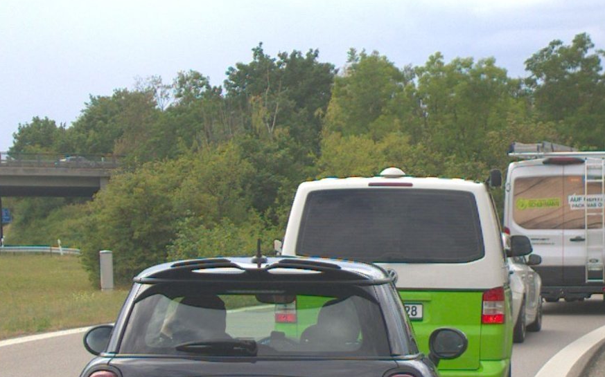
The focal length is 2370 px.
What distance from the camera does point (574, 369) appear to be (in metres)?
24.8

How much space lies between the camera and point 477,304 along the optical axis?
710 inches

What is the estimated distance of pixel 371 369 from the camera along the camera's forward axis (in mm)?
9683

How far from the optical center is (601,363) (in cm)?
2574

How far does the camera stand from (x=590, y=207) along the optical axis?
37.3 meters

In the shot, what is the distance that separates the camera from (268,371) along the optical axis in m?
9.76

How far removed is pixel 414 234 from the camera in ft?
59.3

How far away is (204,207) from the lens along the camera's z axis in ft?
239

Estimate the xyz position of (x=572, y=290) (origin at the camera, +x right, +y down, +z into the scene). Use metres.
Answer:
(4.20, 1.59, 37.14)

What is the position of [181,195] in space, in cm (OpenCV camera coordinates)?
(-376, 21, 7343)

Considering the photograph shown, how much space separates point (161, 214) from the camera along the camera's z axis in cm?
7359

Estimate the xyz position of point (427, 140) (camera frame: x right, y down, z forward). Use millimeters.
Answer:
(4095, -1567, 77711)

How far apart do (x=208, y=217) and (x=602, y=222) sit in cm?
3250
